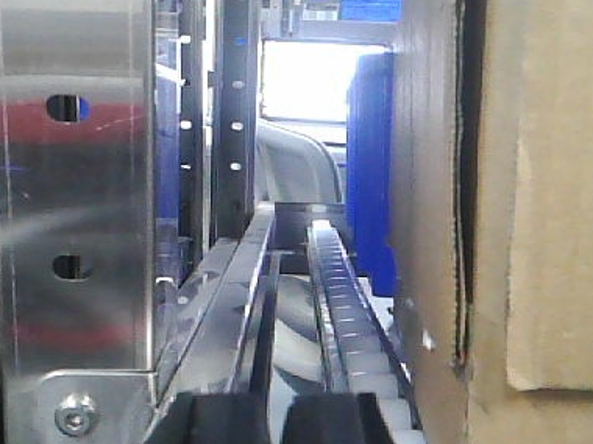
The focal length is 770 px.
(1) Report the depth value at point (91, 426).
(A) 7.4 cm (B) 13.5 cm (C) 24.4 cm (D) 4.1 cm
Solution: C
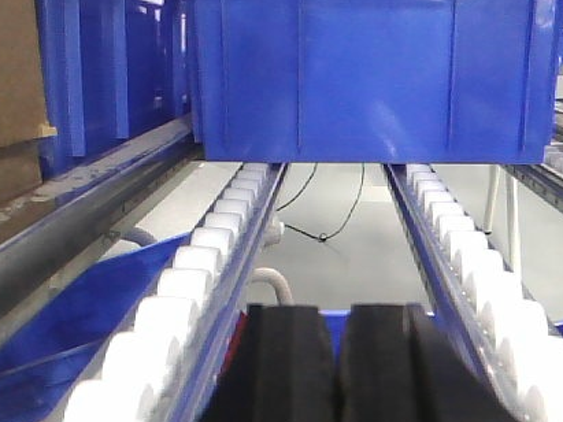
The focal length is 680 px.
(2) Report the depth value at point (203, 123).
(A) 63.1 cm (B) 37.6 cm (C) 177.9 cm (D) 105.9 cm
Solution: A
